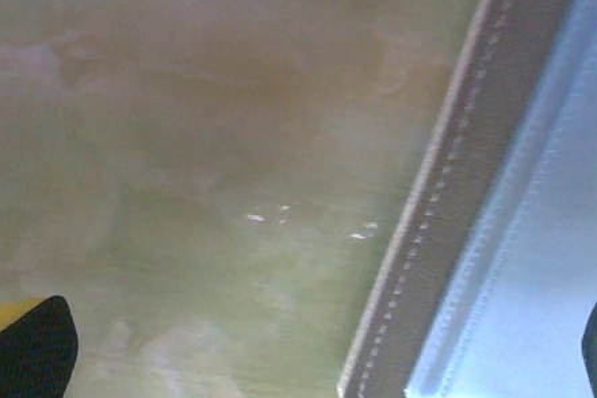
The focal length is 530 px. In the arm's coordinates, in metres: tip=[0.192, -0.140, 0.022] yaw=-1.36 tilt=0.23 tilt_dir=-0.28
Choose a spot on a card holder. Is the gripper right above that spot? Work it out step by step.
Card holder: pixel (586, 176)
Going straight down, the gripper lands at: (323, 259)
Gap right in the picture ≈ 0.045 m
Gap up in the picture ≈ 0.021 m
Picture right, in the arm's axes = (cos(yaw), sin(yaw)) = (cos(-1.36), sin(-1.36)) = (0.209, -0.978)
Picture up, in the arm's axes = (-sin(yaw), cos(yaw)) = (0.978, 0.209)
Move = gap right × picture right + gap up × picture up = 0.045 × (0.209, -0.978) + 0.021 × (0.978, 0.209) = (0.030, -0.040) m
Goal = tip + move = (0.192, -0.140) + (0.030, -0.040) = (0.222, -0.180) m
Length of the move = √(0.030² + (-0.040)²) = 0.050 m
Lined up (within 0.02 m)? 0.050 ≥ 0.02, so no
